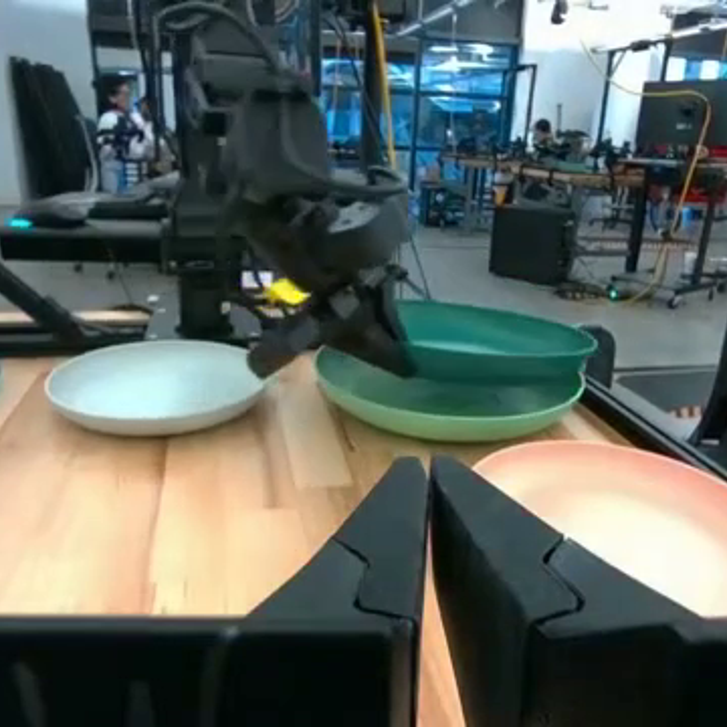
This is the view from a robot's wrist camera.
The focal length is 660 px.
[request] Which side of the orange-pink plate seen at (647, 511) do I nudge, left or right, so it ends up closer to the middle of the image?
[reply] right
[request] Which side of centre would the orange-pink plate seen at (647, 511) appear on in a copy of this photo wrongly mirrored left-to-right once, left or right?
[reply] left
